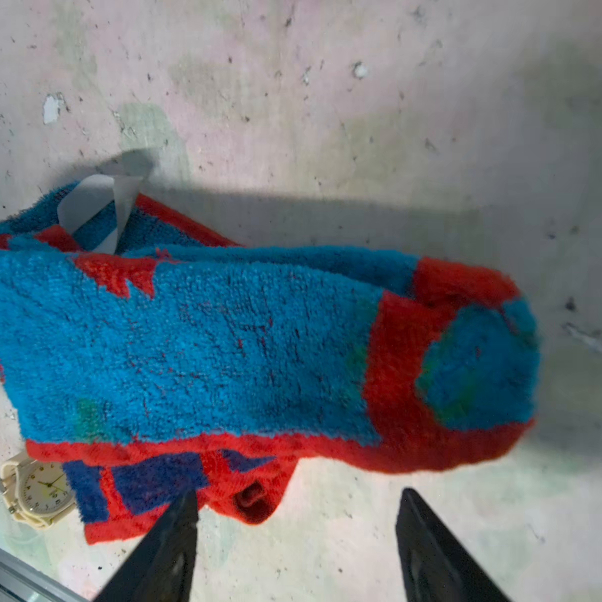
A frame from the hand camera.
Estimate the left/right move needed to align the gripper with the watch at (30,481). Report lengths in cm. Number only. Positive means right. -15.5
distance from camera to the watch at (30,481)? Report lengths in cm. Number only. 20.1
